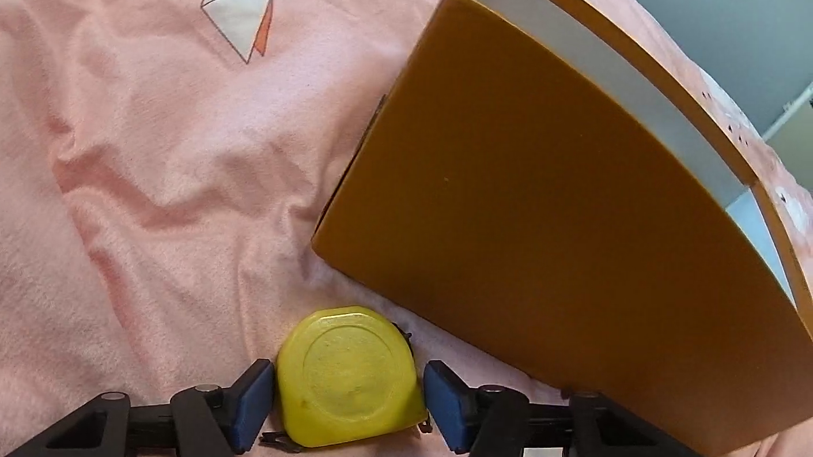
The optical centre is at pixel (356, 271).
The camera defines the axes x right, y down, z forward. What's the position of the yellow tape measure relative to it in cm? -0.2, 3.6, 13.7
